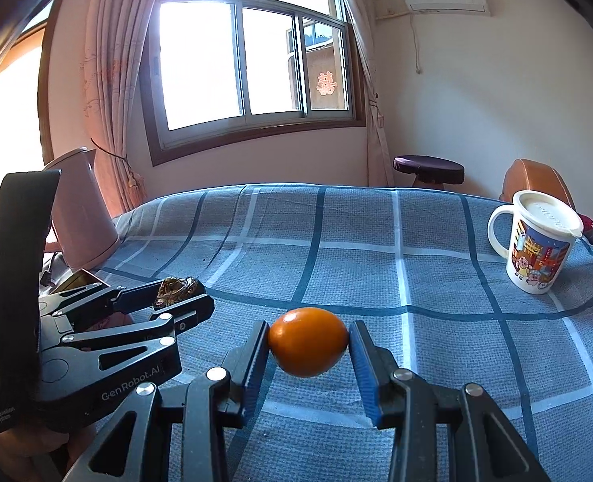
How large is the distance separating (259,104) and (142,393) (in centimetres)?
169.0

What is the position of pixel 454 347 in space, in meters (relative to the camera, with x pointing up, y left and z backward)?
(-0.083, -0.128, -0.155)

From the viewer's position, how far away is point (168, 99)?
1.016 meters

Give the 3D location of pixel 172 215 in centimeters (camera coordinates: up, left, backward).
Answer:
(5.0, 22.7, -41.0)

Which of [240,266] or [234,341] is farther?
[240,266]

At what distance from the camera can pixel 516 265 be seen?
0.647 ft

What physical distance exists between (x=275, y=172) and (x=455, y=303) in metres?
1.478

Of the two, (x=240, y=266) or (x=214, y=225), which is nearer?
(x=240, y=266)

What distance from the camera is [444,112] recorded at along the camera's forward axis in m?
1.733

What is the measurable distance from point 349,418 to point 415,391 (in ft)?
0.299

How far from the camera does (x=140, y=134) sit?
0.915 metres

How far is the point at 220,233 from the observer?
1.185ft

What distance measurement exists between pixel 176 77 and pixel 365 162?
1.800m

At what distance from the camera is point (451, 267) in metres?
0.245

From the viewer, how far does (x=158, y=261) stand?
0.339m

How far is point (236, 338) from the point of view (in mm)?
197

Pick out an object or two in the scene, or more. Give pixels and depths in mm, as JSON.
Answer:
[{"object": "glossy orange kumquat", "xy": [308, 341], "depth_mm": 100}]

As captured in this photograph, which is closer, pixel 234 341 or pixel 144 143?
pixel 234 341
